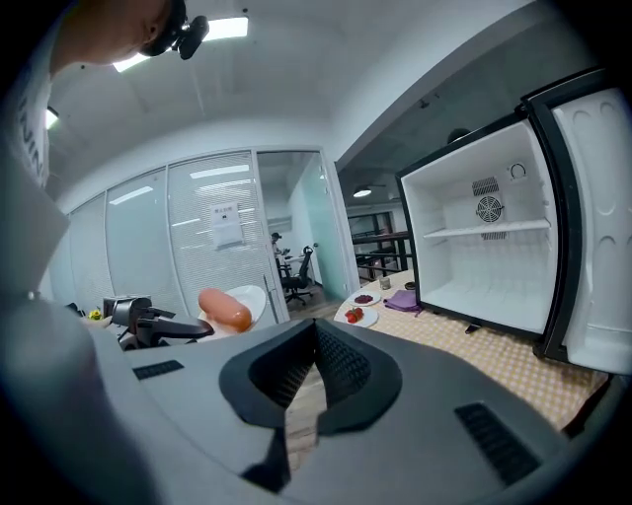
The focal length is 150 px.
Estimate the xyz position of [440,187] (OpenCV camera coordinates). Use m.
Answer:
(0.404, -0.203, 0.387)

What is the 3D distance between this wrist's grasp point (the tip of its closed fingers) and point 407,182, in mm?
435

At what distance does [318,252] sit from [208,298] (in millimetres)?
2269

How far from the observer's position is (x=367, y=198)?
163.50 inches

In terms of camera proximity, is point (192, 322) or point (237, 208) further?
point (237, 208)

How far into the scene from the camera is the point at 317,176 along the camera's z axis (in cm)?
190.5

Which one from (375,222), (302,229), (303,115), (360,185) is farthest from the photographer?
(375,222)

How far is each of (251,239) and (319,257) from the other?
4.207 ft

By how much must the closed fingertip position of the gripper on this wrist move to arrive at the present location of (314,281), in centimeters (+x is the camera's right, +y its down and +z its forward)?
(-5.3, 65.6, 318.2)

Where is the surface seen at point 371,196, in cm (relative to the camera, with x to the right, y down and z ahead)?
(155.8, -151.9, 400.8)

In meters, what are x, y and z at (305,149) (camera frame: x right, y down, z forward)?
(-0.142, -1.236, 1.637)

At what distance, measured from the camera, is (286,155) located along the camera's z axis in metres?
1.69

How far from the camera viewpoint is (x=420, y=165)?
0.29 m

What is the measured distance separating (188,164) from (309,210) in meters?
1.80

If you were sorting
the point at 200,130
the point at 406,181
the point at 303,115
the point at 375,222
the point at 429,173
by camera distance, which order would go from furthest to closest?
the point at 375,222
the point at 303,115
the point at 200,130
the point at 406,181
the point at 429,173

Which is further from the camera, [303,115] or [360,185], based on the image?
[360,185]

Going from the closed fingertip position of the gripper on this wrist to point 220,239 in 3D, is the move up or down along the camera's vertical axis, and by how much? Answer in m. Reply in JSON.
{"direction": "up", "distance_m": 0.159}

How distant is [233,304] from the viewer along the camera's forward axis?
0.18m

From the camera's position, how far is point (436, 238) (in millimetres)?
398

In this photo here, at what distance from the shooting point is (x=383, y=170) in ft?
10.15

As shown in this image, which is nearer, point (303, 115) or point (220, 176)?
point (220, 176)

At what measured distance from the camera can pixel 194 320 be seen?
16.7 centimetres

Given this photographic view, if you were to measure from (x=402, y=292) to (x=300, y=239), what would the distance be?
9.024 ft

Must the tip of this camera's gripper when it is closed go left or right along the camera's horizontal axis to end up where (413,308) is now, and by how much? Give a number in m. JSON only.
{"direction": "right", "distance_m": 0.330}

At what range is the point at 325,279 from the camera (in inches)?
96.43

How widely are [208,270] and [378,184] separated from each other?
4213 mm

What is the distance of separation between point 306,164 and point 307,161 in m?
0.08
